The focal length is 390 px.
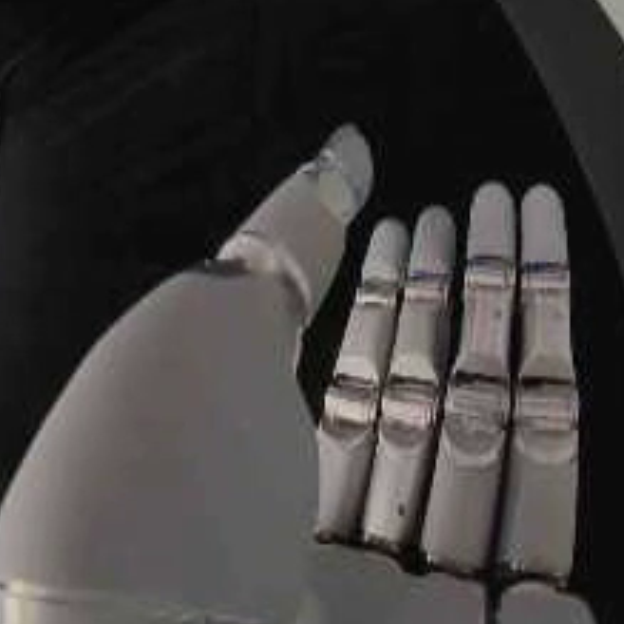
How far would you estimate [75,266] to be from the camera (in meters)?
0.800

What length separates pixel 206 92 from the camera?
825mm

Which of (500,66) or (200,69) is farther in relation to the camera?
(200,69)

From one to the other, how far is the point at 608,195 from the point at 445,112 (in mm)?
396

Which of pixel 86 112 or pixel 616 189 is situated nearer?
pixel 616 189

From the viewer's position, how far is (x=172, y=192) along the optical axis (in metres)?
0.765

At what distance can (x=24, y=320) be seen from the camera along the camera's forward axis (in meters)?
0.812

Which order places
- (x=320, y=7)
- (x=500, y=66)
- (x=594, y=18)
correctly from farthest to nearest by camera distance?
(x=320, y=7) → (x=500, y=66) → (x=594, y=18)

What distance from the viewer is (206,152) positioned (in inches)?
30.23

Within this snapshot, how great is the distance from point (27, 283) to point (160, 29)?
2.316ft

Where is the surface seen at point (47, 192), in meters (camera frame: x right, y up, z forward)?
(-0.770, 0.286, 0.939)

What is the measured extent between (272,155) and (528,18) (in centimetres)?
48.7

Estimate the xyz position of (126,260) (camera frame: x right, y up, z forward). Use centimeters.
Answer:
(-39.0, 8.8, 75.0)

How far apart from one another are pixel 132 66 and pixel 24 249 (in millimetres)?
533

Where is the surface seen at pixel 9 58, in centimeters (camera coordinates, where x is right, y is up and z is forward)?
(-113.8, 79.1, 106.6)

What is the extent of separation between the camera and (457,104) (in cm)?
61.1

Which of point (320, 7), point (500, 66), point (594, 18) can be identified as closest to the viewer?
point (594, 18)

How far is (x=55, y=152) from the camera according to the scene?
0.987m

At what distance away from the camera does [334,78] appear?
2.354 ft

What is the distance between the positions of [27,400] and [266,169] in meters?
0.687

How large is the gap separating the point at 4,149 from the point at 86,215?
30.97 inches

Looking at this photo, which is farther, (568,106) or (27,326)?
(27,326)

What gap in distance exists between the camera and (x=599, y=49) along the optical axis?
24.1 cm
